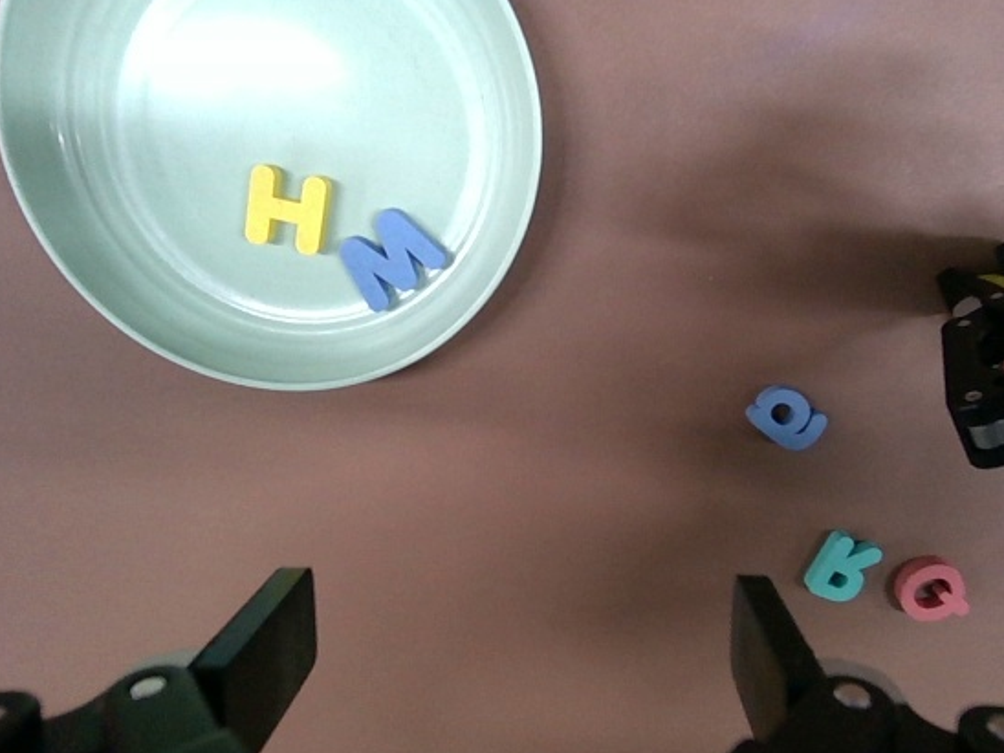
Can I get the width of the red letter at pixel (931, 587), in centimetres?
Around 3.6 centimetres, I'd say.
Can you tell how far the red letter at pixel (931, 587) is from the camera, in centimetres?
Roughly 35.4 centimetres.
